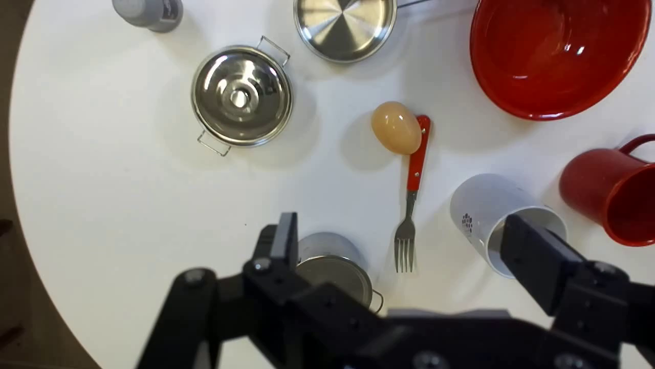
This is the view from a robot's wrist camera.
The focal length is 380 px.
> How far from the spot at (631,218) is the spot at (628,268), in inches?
Approx. 4.9 in
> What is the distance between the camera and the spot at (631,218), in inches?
Approx. 16.1 in
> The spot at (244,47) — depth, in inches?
Approx. 14.3 in
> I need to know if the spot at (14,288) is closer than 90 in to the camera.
Yes
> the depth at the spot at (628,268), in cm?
Approx. 49.0 cm
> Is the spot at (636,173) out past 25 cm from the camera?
Yes
